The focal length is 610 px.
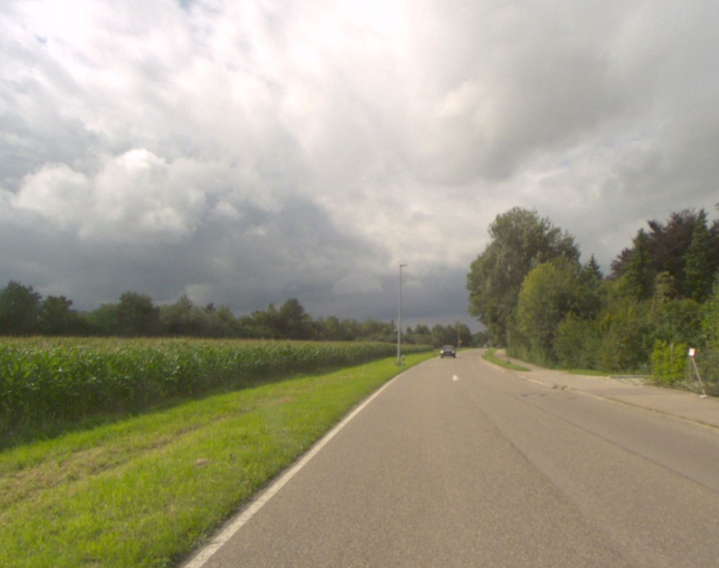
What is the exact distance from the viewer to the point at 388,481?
7.32 m

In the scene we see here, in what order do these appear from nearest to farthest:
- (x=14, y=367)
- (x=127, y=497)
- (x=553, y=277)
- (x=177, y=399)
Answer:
1. (x=127, y=497)
2. (x=14, y=367)
3. (x=177, y=399)
4. (x=553, y=277)

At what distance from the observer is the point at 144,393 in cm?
1897

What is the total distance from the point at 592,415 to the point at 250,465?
8008mm

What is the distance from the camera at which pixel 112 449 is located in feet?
36.0

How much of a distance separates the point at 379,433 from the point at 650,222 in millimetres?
51025

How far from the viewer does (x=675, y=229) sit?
52.2m

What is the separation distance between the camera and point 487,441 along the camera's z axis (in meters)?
9.99

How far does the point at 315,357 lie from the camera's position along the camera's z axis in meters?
40.9

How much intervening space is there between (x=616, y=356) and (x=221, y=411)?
27243 millimetres

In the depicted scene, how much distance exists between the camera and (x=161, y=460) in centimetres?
957

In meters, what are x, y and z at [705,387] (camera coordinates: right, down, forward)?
(9.01, 2.67, 14.66)

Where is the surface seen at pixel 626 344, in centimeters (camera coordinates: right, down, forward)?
(1461, 326, 3143)

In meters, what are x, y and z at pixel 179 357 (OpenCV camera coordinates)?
(-6.05, 2.61, 21.48)

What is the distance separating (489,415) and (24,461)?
8.99m

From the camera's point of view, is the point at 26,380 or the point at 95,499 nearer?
the point at 95,499

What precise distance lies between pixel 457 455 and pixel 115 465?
5.52 metres

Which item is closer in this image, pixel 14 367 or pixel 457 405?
pixel 14 367

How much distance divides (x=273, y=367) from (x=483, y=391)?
14498mm

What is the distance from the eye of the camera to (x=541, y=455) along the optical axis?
27.7 ft

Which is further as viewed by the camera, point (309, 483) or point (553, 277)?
point (553, 277)

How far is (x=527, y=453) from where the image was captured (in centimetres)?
874

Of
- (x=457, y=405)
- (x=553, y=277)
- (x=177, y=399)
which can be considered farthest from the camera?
(x=553, y=277)
